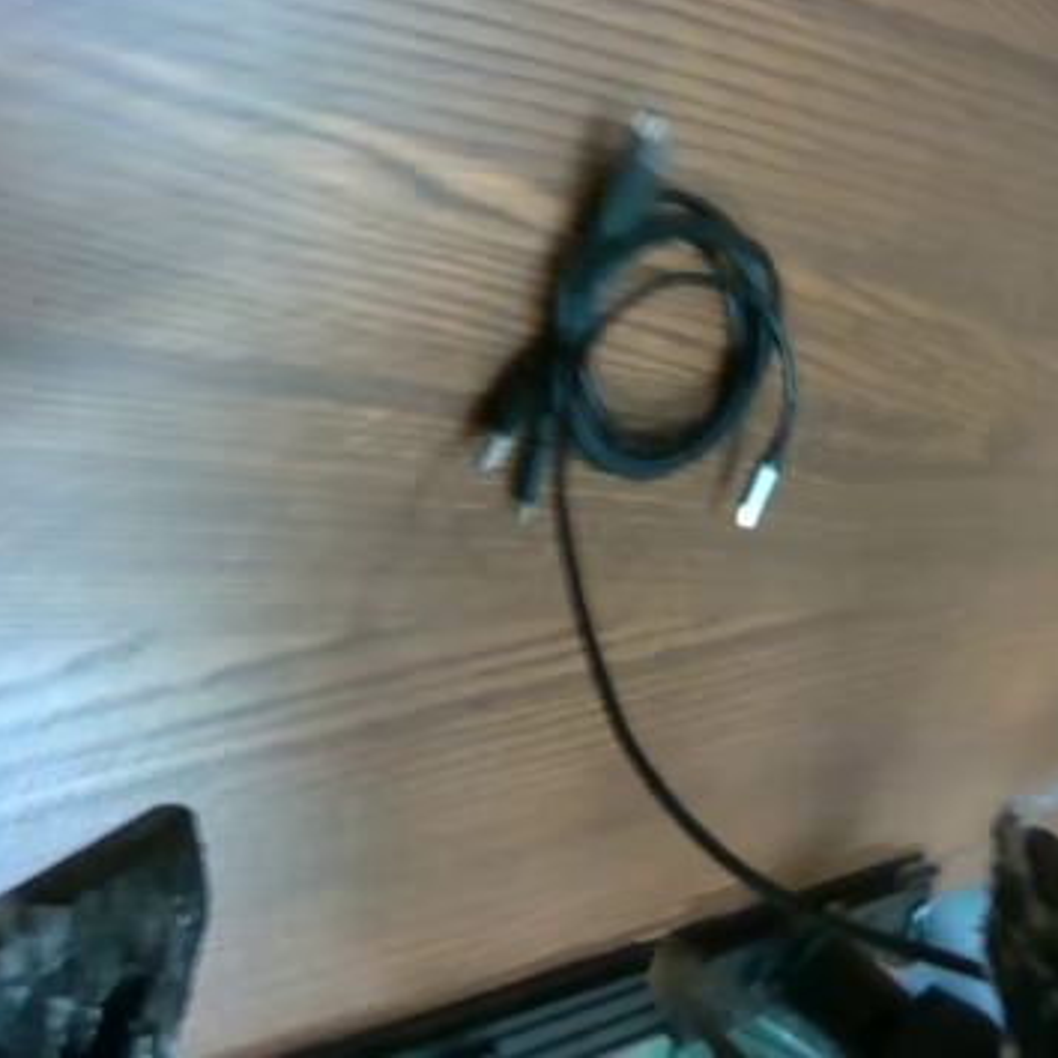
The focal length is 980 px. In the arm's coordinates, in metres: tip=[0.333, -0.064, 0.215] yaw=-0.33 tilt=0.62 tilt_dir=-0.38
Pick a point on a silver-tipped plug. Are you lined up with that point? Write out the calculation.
Silver-tipped plug: at (763, 485)
Where the gripper would land if lowered straight down: (118, 320)
Gap right in the image ≈ 0.246 m
Gap up in the image ≈ -0.114 m
Image right, in the arm's axes = (cos(yaw), sin(yaw)) = (cos(-0.33), sin(-0.33)) = (0.946, -0.324)
Image up, in the arm's axes = (-sin(yaw), cos(yaw)) = (0.324, 0.946)
Move = gap right × image right + gap up × image up = 0.246 × (0.946, -0.324) + (-0.114) × (0.324, 0.946) = (0.196, -0.188) m
Goal = tip + move = (0.333, -0.064) + (0.196, -0.188) = (0.529, -0.252) m
Length of the move = √(0.196² + (-0.188)²) = 0.272 m
Lined up (within 0.02 m)? 0.272 ≥ 0.02, so no
